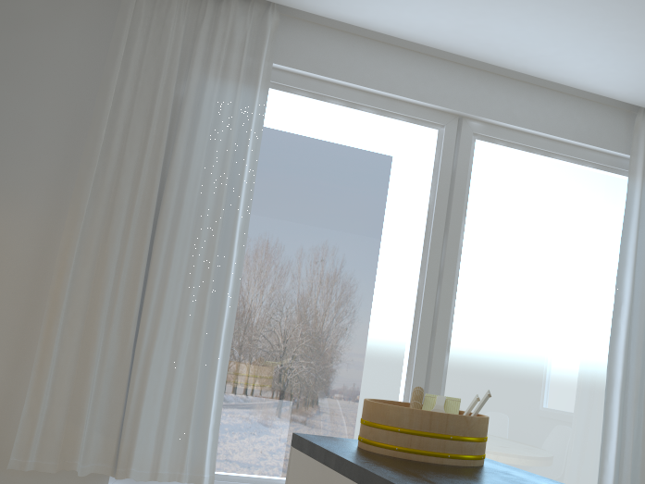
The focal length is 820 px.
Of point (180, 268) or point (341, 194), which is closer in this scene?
point (180, 268)

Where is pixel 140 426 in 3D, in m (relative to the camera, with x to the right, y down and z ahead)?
(-0.71, 0.72, 3.28)

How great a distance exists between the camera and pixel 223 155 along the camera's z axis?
11.6 ft

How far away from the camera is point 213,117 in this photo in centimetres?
356

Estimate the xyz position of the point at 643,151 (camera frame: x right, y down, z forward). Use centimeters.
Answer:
(169, -48, 420)

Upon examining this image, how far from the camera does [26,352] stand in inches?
131

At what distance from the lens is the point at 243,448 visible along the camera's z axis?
363cm

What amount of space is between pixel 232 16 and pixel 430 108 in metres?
1.06

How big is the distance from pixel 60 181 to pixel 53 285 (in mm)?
431

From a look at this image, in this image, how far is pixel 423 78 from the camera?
12.9ft

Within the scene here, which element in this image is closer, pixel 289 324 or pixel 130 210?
pixel 130 210

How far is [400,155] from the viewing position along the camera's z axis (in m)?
3.97

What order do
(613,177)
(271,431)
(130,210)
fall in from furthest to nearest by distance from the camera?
1. (613,177)
2. (271,431)
3. (130,210)

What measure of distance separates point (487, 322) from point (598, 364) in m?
0.68

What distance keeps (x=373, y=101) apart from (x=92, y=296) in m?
1.57

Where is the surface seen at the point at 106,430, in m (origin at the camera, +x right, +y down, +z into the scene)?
(-0.85, 0.74, 3.30)

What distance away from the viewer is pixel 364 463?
2.03 meters

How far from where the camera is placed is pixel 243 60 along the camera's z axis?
3.61 metres

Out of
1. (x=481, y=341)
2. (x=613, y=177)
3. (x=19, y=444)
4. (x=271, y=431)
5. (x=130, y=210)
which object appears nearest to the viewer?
(x=19, y=444)

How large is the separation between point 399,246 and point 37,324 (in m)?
1.64

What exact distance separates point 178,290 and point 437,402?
1.32 m

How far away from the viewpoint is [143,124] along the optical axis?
3.48 meters
